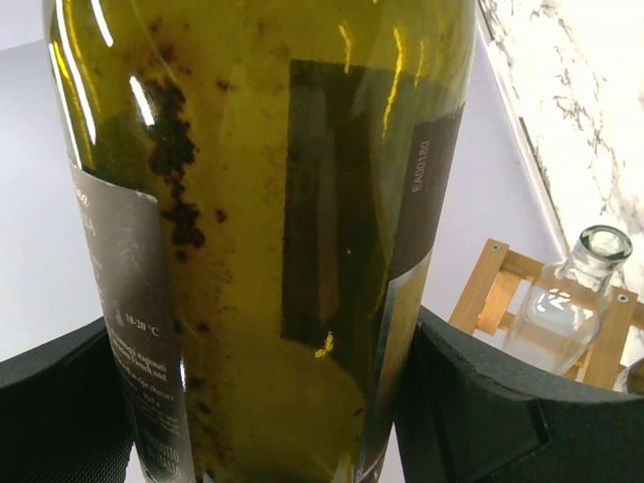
The depth of the spot at <133, 337> is 0.076 m.
The range from the camera to the spot at <352, 373> is 0.079 m.
The image puts the spot at <172, 182> at a depth of 0.059 m.
